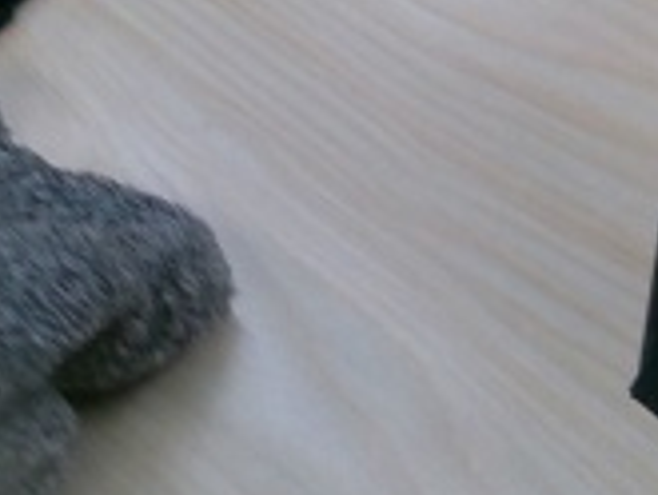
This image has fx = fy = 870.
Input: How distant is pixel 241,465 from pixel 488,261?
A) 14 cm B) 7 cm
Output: B
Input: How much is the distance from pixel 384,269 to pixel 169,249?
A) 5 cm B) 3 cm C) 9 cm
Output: A
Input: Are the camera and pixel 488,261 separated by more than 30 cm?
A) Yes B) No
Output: B
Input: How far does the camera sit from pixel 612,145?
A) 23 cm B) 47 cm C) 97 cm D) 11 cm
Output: A
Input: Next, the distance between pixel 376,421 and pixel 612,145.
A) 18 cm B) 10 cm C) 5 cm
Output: B
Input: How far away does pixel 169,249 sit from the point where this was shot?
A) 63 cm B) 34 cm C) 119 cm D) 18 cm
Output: D
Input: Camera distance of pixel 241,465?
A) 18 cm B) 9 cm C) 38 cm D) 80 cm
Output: A
